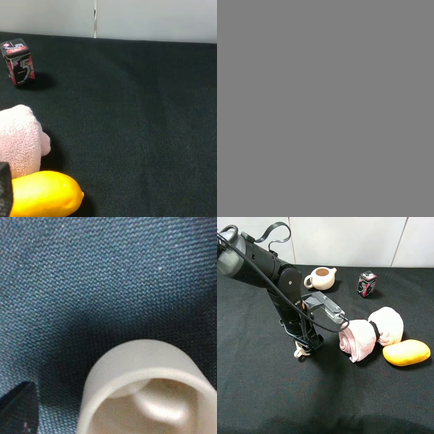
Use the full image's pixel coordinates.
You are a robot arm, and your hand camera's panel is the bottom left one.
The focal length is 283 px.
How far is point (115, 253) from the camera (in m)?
0.121
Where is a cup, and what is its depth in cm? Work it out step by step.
Location: (124, 367)
Endpoints: (83, 390), (215, 390)
Size in the image = 215 - 83 = 132 px
Real size: about 4.9 cm
Distance from the camera = focal length * real size / size in the image = 283 * 4.9 / 132 = 10.5 cm
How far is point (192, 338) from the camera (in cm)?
13.3
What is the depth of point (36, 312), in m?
0.126
